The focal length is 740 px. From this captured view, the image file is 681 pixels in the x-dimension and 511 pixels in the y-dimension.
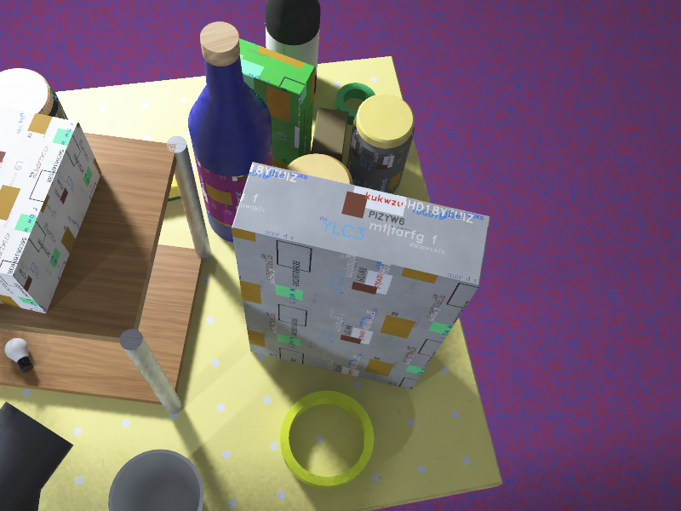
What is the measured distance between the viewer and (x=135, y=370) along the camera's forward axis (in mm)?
754

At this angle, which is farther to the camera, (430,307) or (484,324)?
(484,324)

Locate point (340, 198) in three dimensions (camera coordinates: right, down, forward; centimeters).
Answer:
(0.0, -4.0, 52.5)

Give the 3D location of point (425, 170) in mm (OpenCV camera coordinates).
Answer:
(228, -228, 1990)

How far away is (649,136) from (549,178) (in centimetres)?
33.6

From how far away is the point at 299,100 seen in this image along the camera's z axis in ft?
2.432

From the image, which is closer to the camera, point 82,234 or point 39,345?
point 82,234

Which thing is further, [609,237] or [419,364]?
[609,237]

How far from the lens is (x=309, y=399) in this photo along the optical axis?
0.744 meters

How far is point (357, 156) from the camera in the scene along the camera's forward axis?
0.796 m

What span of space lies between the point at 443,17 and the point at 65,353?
5.784 ft

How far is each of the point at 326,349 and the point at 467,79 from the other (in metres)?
1.571

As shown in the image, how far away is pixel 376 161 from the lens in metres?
0.784

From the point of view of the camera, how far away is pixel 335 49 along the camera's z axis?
2.133m

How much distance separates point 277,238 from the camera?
1.672 feet

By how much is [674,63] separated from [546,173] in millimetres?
583

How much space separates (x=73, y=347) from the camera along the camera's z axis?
0.759m
